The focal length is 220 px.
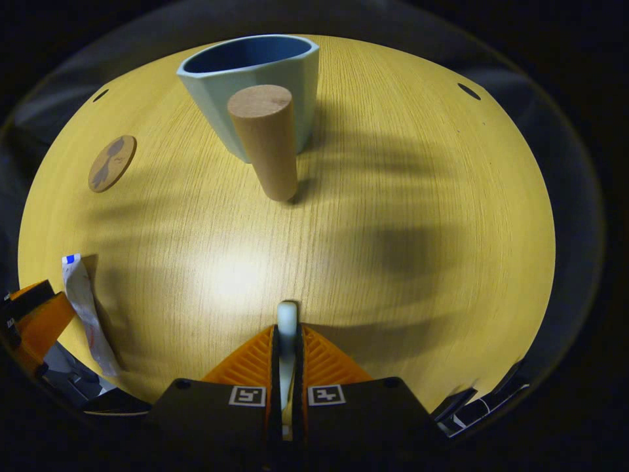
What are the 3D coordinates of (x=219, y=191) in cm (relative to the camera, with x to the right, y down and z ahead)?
(-7.3, -4.0, 14.8)

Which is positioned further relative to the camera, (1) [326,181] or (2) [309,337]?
(1) [326,181]

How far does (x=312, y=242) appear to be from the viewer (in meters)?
0.15

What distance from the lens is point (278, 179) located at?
0.325 ft

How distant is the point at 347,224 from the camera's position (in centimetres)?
14.9

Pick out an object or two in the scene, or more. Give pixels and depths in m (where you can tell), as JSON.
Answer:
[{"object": "toothbrush", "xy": [286, 321], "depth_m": 0.125}, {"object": "cup", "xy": [249, 80]}]

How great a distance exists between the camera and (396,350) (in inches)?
5.30

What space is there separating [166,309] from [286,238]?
12.0 cm

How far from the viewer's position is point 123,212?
138 millimetres

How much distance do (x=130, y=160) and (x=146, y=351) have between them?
0.23 meters

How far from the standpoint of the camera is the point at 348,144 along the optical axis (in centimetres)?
16.1

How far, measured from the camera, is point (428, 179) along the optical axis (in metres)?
0.16

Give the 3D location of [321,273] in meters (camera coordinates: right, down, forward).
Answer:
(0.005, 0.029, 0.142)

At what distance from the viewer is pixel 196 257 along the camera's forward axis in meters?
0.14

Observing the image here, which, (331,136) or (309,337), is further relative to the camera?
(331,136)

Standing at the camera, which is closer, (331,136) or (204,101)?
(204,101)

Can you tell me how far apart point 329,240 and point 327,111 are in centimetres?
14.0

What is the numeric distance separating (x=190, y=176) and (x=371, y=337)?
207 millimetres
